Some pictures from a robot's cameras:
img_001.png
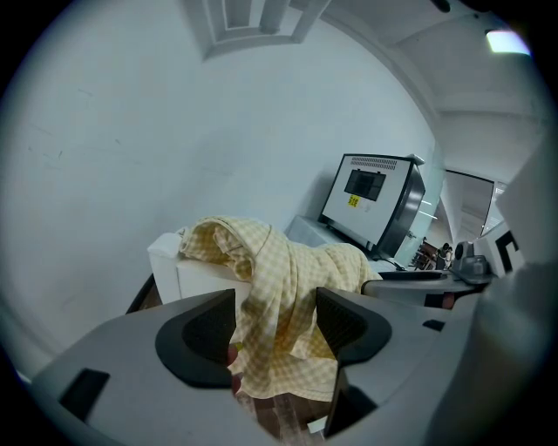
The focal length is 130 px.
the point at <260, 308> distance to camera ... 7.0 cm.
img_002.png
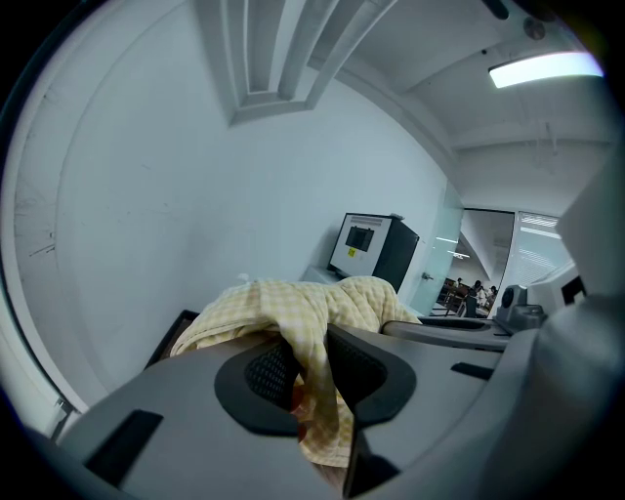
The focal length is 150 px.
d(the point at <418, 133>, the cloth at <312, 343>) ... 239.3 cm.
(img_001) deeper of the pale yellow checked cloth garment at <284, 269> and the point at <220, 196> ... The point at <220, 196>.
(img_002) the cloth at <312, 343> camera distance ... 8.4 cm.
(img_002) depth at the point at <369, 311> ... 11.8 cm.
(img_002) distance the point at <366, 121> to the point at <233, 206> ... 142.7 cm.
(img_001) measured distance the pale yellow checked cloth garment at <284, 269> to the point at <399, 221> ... 66.6 cm.
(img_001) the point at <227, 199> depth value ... 77.5 cm.
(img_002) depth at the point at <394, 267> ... 81.6 cm.
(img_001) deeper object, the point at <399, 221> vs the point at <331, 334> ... The point at <399, 221>.
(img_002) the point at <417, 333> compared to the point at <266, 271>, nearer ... The point at <417, 333>.
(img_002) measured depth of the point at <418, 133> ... 131.9 cm.
